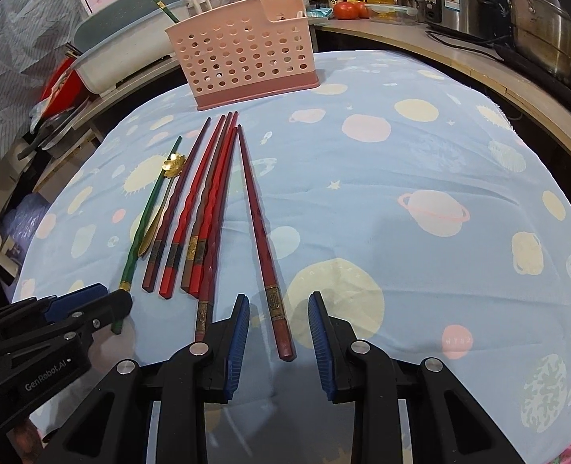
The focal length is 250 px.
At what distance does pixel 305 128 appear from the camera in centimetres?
22.9

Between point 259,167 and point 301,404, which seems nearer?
point 301,404

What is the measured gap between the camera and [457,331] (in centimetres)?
9.8

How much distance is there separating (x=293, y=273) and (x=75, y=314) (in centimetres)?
12.7

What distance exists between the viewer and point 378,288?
0.123m

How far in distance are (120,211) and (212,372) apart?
8.74 inches

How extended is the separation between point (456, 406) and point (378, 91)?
32.2 centimetres

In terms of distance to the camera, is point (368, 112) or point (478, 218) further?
point (368, 112)

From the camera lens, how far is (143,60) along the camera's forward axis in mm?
524

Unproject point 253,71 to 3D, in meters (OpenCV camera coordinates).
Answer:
(-0.042, -0.217, 0.279)

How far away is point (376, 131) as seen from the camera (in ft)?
0.680

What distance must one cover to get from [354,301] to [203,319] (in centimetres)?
8.3

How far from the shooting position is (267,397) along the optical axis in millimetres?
99

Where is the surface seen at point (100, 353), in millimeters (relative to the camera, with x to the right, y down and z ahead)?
(-133, 86, 125)

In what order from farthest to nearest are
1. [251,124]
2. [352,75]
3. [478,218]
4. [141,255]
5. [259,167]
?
[352,75], [251,124], [259,167], [141,255], [478,218]

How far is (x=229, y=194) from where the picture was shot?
0.190 metres

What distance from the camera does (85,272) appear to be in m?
0.176

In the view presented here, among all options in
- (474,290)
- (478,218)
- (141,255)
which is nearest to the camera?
(474,290)

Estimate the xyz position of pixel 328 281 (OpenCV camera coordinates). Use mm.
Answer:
(23, 27, 131)

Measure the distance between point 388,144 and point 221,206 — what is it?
15.1 centimetres

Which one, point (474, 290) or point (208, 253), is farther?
point (208, 253)

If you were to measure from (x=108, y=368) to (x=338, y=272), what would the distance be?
168 millimetres

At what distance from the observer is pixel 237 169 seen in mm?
209
